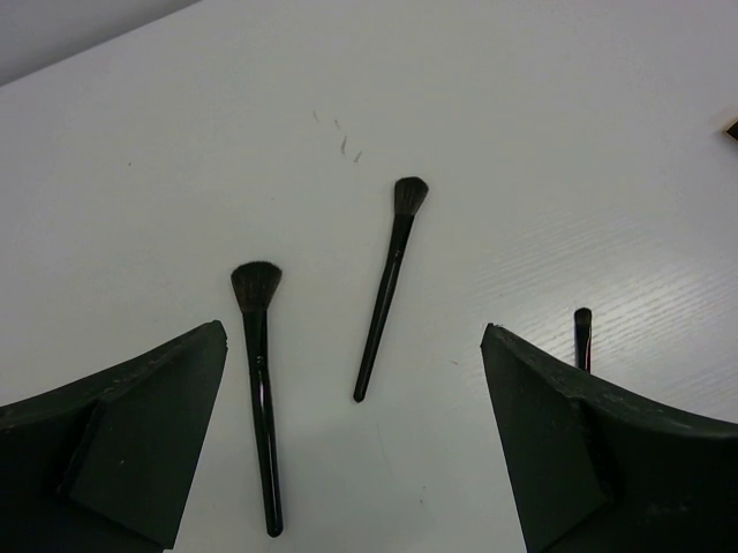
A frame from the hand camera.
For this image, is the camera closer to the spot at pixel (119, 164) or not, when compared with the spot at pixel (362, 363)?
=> no
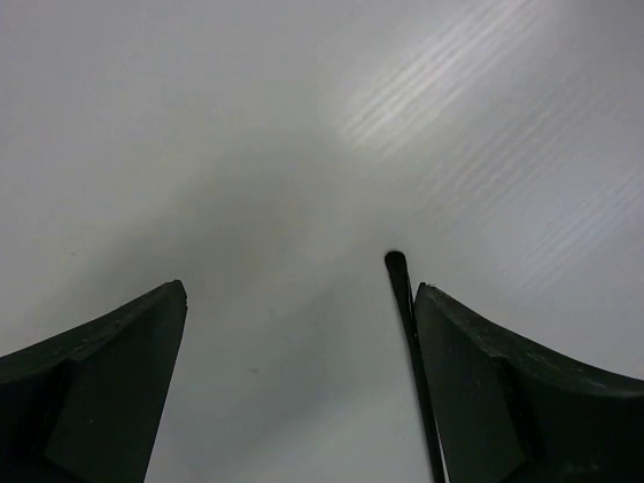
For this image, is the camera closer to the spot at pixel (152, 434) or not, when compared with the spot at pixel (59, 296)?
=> yes
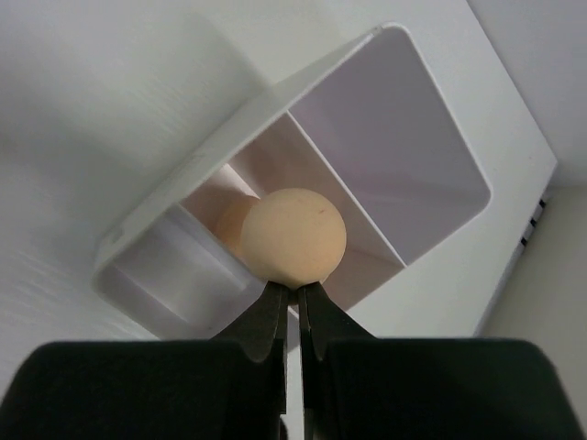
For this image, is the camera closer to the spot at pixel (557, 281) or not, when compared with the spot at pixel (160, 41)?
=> no
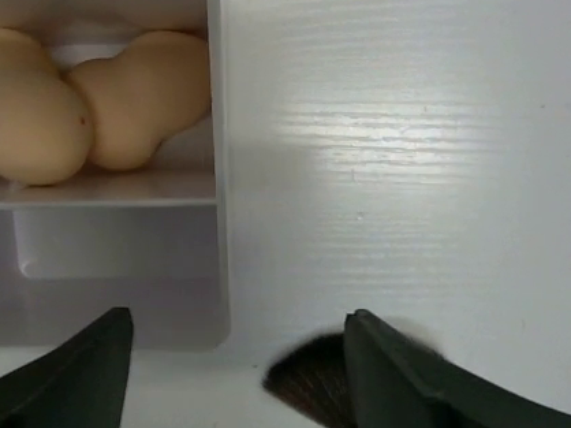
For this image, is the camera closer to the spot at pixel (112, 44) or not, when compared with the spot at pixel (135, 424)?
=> yes
